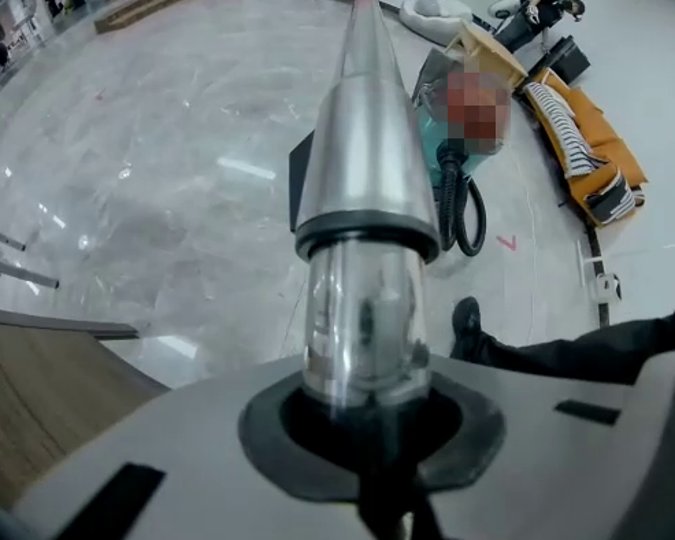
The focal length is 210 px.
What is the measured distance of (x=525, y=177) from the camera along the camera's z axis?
3.254 ft

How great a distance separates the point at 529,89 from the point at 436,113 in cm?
241.7

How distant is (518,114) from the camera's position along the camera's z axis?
1292 mm

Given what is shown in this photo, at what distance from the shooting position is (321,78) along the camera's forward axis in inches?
33.18

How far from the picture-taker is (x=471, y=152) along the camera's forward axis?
46.6 centimetres

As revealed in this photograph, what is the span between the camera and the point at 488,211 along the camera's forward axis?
0.83 metres

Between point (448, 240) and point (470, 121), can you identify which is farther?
point (448, 240)

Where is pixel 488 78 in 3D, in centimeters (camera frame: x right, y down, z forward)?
(43.0, -55.5, 35.9)

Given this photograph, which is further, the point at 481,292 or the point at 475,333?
the point at 481,292

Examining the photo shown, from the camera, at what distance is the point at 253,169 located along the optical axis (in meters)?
0.67

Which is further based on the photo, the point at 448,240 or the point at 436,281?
the point at 436,281

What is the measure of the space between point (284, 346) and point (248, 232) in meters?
0.35

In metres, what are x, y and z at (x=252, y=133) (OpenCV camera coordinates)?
(-0.350, -0.528, 0.698)

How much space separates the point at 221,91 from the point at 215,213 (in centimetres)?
68.6

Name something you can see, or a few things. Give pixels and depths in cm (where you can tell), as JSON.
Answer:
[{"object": "wand", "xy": [366, 172]}, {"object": "vacuum", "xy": [473, 110], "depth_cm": 37.9}]

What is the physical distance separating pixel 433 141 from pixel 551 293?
3.544 ft

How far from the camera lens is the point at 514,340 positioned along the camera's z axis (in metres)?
0.69

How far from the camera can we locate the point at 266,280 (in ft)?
1.96
